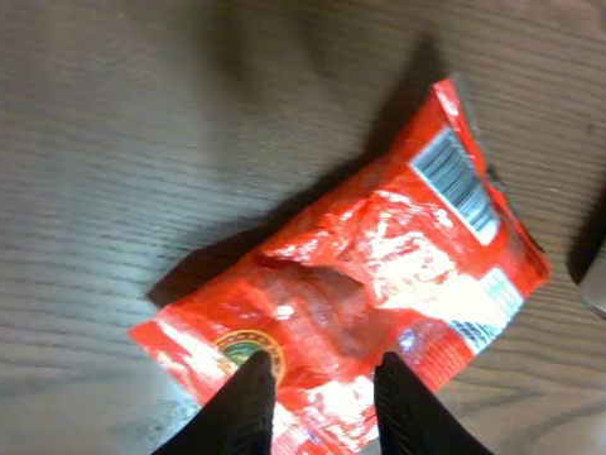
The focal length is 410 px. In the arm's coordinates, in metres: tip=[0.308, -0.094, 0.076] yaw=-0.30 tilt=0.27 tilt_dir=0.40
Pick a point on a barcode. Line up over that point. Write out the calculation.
Barcode: at (442, 164)
Going straight down, the gripper lands at: (285, 273)
Gap right in the picture ≈ 0.057 m
Gap up in the picture ≈ 0.040 m
Picture right, in the arm's axes = (cos(yaw), sin(yaw)) = (cos(-0.30), sin(-0.30)) = (0.955, -0.296)
Picture up, in the arm's axes = (-sin(yaw), cos(yaw)) = (0.296, 0.955)
Move = gap right × picture right + gap up × picture up = 0.057 × (0.955, -0.296) + 0.040 × (0.296, 0.955) = (0.066, 0.021) m
Goal = tip + move = (0.308, -0.094) + (0.066, 0.021) = (0.374, -0.073) m
Length of the move = √(0.066² + 0.021²) = 0.069 m
Already lined up (within 0.02 m)? 0.069 ≥ 0.02, so no
